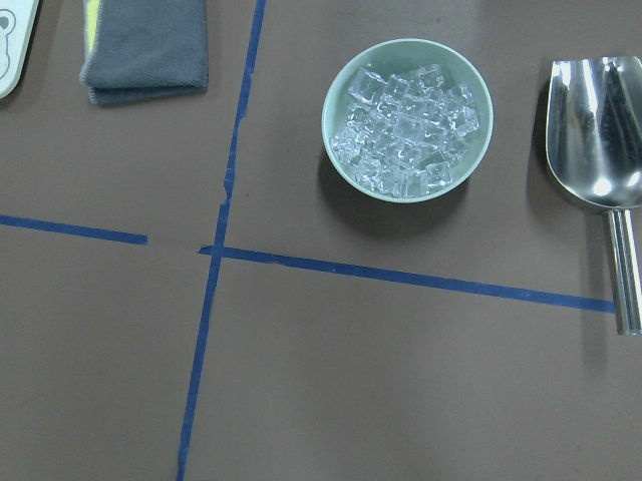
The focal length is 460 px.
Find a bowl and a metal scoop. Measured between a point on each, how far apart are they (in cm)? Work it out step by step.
Bowl: pixel (399, 55), depth ≈ 38.9 cm
Metal scoop: pixel (594, 119), depth ≈ 38.6 cm
Difference across the image ≈ 17.1 cm
Depth difference = 38.9 - 38.6 = 0.3 cm
Straight-line distance = √(difference across the image² + depth difference²) = √(17.1² + 0.3²) = 17.1 cm
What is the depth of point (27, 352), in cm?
45.8
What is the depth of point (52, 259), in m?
0.463
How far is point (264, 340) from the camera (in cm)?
42.7
